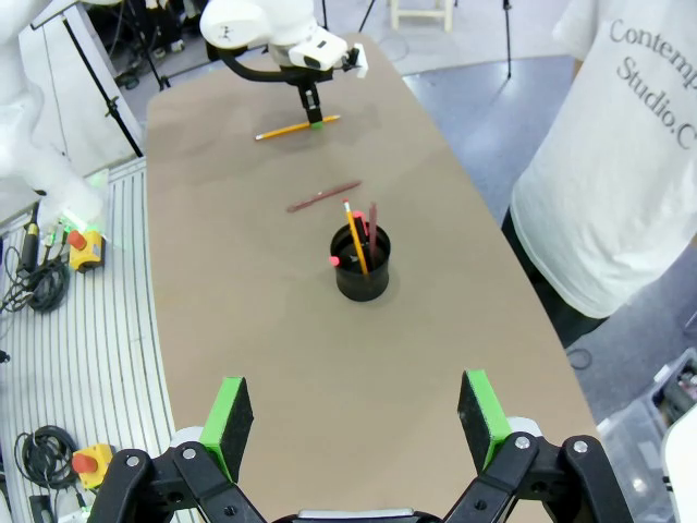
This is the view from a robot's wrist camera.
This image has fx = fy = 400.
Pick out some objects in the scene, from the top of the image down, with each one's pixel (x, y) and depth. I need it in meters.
black tripod: [112, 110]; 1.040 m
black pen holder: [351, 280]; 0.545 m
clear plastic bin: [670, 372]; 1.145 m
clear plastic bin: [632, 438]; 1.151 m

